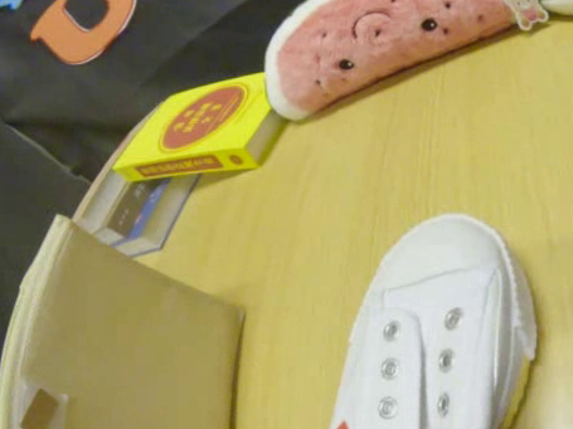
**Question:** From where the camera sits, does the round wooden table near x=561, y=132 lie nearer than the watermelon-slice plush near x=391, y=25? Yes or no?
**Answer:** Yes

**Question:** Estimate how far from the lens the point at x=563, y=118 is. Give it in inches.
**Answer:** Around 8.6 inches

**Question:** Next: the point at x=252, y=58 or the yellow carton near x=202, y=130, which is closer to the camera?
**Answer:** The yellow carton near x=202, y=130

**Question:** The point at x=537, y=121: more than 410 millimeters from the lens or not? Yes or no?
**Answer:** No

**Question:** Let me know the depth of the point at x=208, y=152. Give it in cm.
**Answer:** Around 49.2 centimeters

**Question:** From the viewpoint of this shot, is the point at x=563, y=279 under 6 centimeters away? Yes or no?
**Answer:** No

